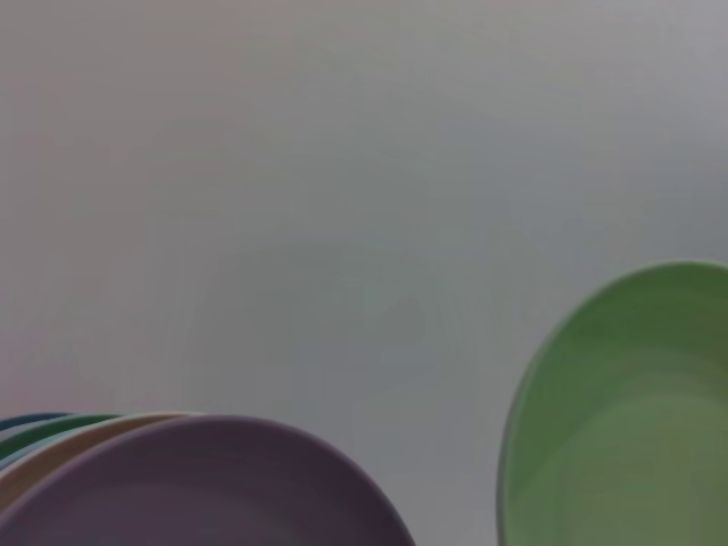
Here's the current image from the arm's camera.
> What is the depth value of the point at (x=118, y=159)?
16.4 in
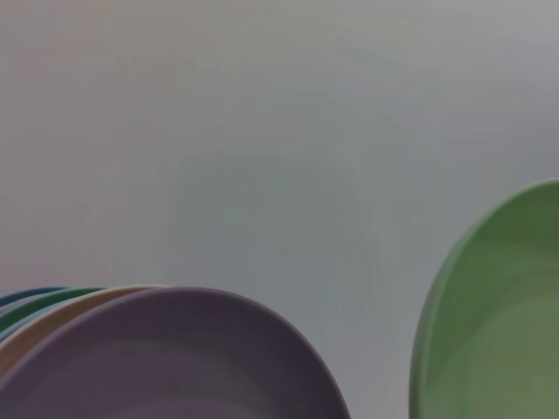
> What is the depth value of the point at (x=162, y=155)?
16.4 in
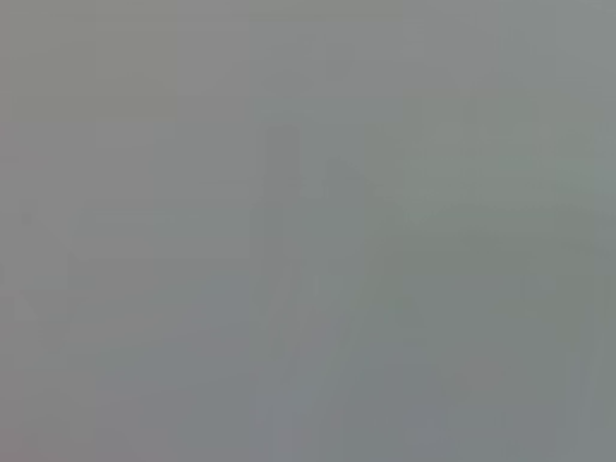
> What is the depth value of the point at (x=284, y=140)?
17.3 in
